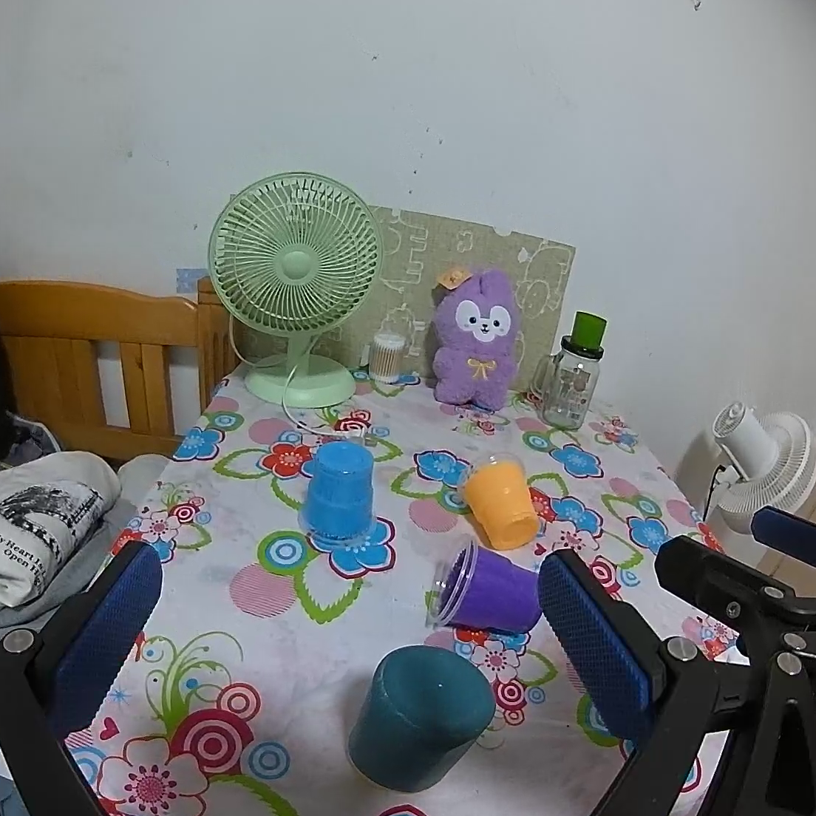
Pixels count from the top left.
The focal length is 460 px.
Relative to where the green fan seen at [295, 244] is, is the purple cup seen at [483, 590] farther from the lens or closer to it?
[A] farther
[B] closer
B
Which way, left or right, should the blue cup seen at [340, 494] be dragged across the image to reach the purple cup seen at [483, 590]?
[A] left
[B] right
B
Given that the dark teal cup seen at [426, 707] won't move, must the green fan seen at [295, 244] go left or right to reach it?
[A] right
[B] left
A
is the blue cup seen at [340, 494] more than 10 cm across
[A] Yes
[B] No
B
